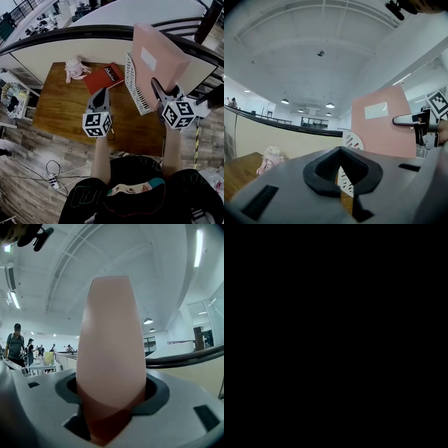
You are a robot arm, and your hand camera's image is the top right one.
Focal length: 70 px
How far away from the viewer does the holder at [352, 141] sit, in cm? 25 cm
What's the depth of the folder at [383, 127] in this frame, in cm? 19 cm
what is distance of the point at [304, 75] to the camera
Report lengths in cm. 302 cm
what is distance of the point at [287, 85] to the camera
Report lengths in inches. 142 in
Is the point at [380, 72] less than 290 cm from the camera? Yes
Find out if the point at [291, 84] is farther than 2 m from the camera Yes
